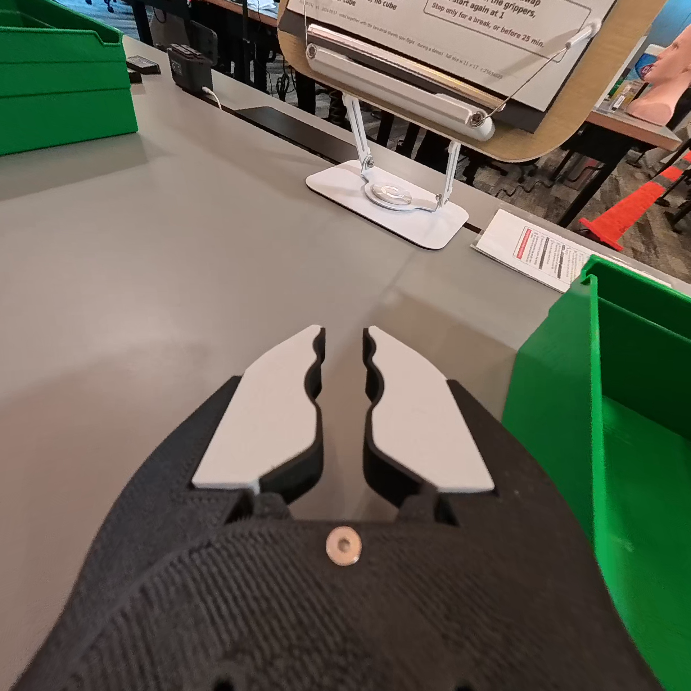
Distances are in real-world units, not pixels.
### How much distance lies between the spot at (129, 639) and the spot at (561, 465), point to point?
150 millimeters

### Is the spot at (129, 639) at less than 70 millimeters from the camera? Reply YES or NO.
YES

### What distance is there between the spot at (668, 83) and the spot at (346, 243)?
1883 millimeters

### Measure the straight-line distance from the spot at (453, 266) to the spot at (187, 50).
637 millimeters

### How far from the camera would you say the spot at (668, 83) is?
1219 millimeters

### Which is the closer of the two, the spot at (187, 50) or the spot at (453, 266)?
the spot at (453, 266)

